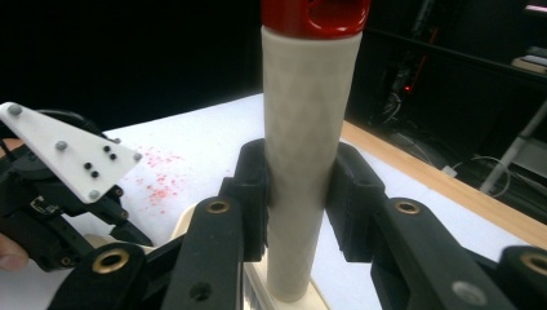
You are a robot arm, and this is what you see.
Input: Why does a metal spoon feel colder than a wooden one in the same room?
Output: Metal conducts heat away from your hand faster than wood does.
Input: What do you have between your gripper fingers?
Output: An off-white cylindrical handle with a red end
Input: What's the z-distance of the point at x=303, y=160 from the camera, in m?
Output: 0.080
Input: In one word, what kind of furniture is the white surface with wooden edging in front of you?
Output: Table
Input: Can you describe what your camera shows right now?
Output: A black gripper grasps an upright off-white cylinder with a red end above a white surface scattered with small red bits, with another black robotic device to the left and a dark background.
